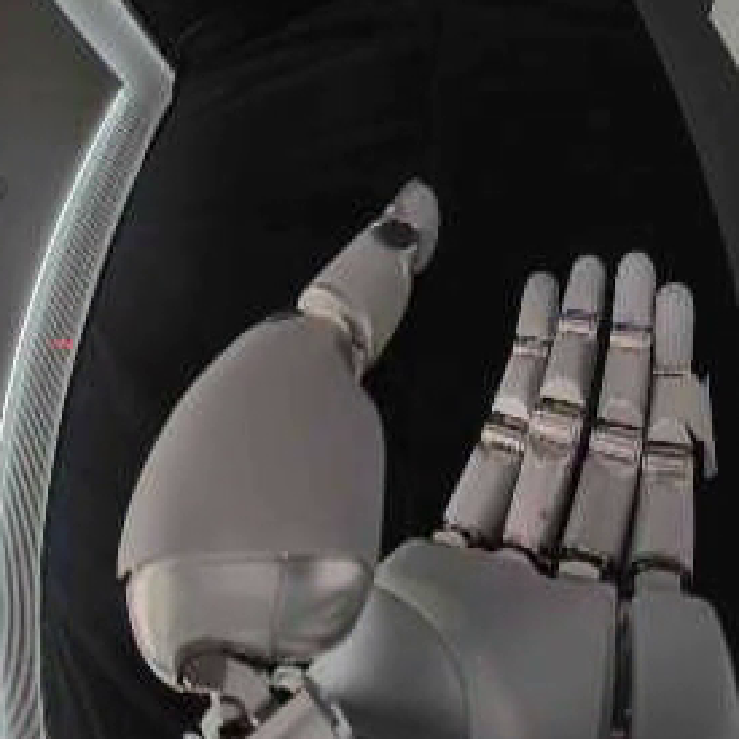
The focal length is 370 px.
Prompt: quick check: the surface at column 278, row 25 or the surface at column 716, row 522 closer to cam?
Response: the surface at column 716, row 522

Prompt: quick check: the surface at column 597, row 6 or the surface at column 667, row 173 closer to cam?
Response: the surface at column 667, row 173

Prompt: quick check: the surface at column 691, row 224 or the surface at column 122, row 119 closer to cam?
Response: the surface at column 691, row 224

